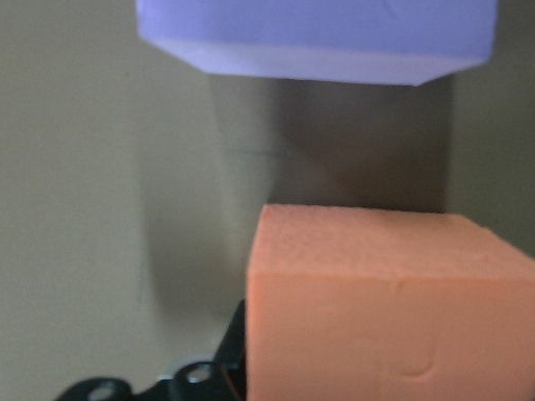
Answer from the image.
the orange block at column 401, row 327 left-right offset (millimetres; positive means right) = 4
